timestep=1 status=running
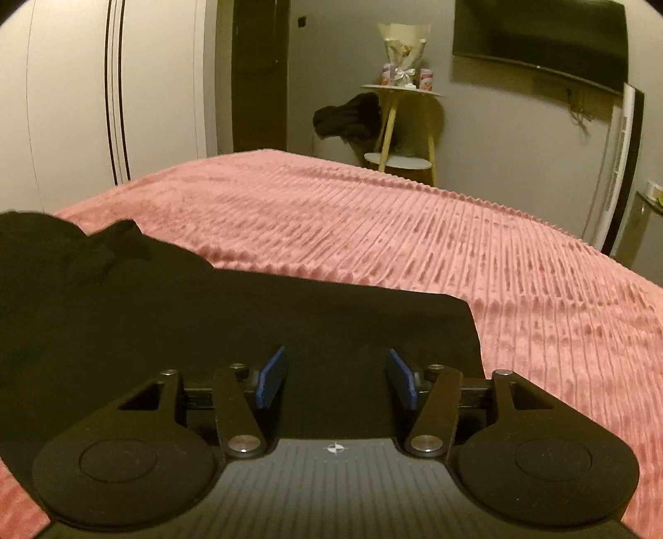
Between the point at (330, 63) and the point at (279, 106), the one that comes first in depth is the point at (330, 63).
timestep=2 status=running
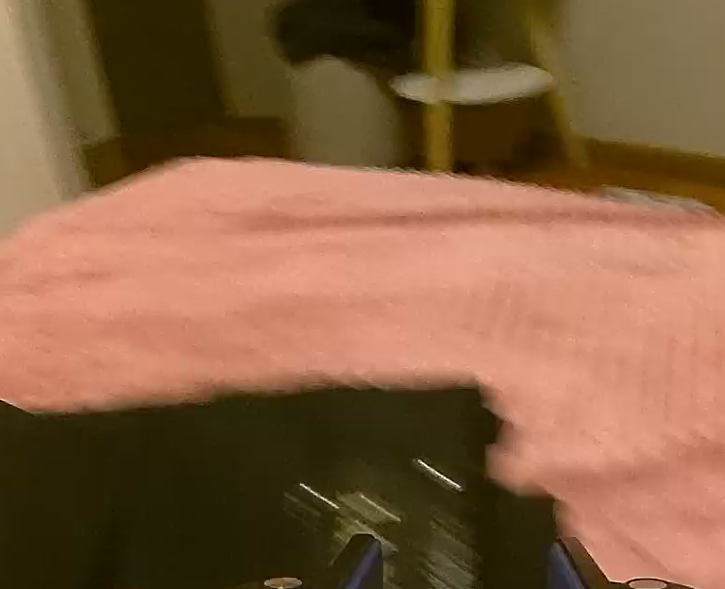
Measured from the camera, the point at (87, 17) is 2.70 meters away.
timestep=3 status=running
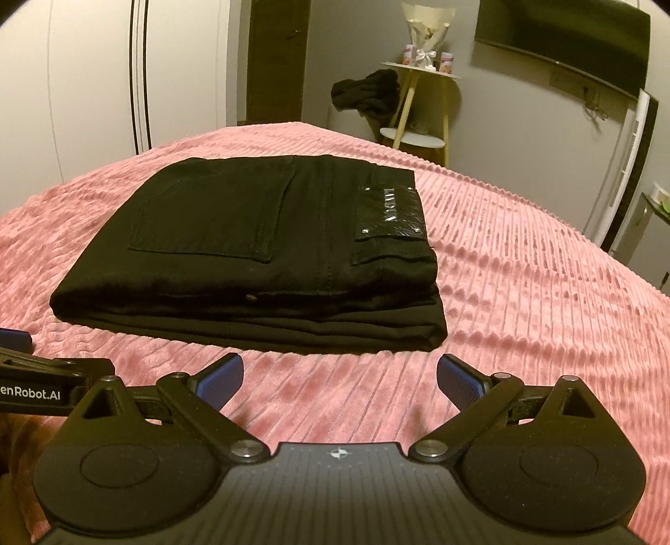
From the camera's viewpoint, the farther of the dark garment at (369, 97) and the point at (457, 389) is the dark garment at (369, 97).
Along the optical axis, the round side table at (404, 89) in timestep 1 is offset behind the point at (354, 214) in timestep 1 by 0.89 meters.
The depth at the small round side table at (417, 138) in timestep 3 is 1.56 meters.
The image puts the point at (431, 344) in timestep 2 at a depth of 0.37 meters.
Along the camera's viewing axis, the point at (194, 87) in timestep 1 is 1.06 meters out.
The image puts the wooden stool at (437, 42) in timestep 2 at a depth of 1.52 meters.
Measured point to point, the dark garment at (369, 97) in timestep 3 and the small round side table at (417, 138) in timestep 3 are 0.37 meters apart.
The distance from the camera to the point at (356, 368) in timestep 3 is 0.19 meters.
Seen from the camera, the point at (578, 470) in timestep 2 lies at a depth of 0.28 meters.
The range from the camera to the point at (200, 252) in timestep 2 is 0.53 meters.
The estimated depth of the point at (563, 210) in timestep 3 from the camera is 1.36 meters.
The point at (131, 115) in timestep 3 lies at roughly 0.91 meters from the camera.
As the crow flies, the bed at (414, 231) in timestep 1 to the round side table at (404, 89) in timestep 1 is 1.29 meters.
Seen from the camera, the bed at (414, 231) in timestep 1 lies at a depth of 0.31 meters.
